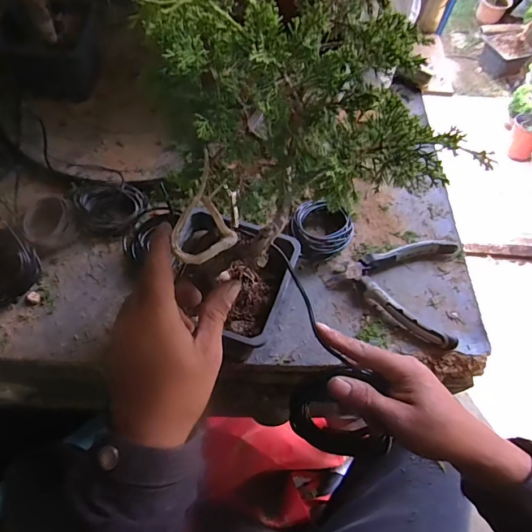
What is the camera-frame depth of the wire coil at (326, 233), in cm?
47.1
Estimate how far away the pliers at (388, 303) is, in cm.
45.8
